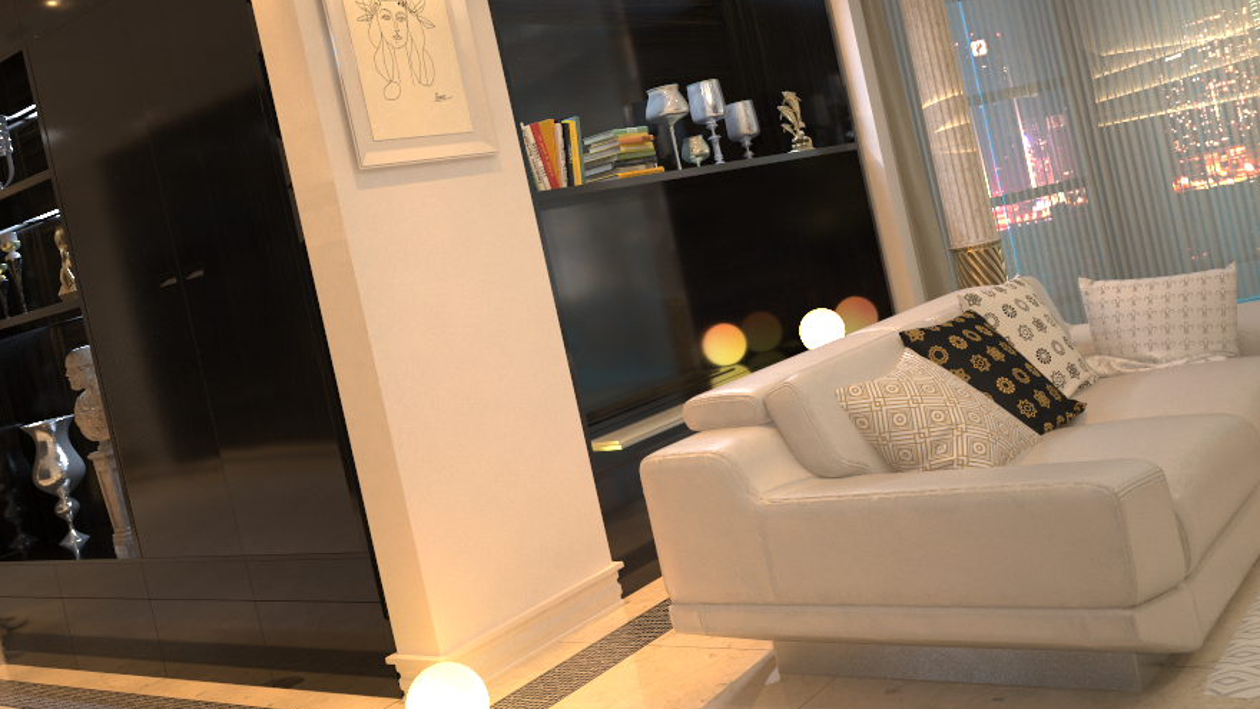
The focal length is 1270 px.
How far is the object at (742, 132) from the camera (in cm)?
605.7
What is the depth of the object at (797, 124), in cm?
592.7
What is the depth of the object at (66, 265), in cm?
496.2
